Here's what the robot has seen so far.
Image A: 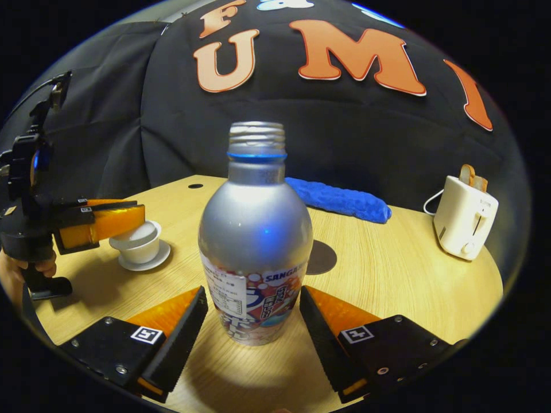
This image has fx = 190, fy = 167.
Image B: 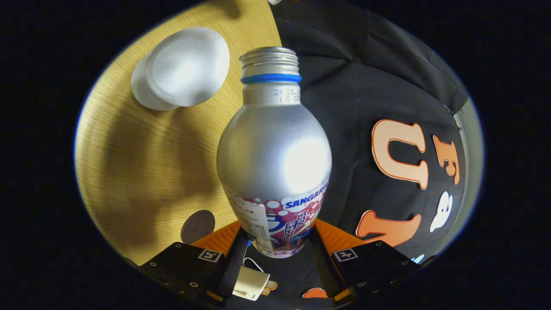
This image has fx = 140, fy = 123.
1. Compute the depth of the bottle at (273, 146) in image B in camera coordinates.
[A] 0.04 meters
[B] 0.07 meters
B
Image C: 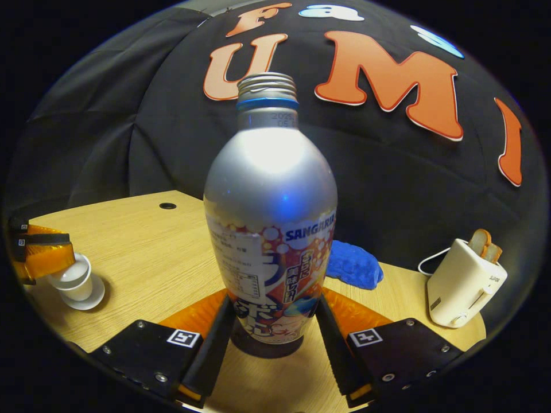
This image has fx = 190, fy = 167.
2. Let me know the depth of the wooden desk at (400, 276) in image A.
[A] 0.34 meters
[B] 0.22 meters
B
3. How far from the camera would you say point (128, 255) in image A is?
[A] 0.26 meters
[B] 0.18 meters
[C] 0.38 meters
B
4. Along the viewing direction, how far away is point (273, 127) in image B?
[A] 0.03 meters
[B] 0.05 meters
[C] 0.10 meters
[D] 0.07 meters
D
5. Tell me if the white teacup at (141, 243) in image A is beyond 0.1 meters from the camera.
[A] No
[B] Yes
B
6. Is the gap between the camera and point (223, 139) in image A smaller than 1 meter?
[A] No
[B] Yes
B
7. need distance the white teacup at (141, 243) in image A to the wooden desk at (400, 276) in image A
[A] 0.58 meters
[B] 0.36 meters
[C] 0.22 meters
B
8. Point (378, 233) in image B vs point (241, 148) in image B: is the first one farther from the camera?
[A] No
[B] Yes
B
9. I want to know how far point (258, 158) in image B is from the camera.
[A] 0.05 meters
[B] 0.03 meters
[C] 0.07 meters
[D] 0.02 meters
C
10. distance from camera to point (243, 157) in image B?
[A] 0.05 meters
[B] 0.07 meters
B
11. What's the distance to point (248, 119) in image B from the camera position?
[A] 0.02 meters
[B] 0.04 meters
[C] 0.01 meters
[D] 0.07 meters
D
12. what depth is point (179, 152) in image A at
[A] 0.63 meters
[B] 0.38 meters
A
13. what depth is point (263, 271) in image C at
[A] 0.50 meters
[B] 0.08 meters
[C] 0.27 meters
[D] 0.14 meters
B
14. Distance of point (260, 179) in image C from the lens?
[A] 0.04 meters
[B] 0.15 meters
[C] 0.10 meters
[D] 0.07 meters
D
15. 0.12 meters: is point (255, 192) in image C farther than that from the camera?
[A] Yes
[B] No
B
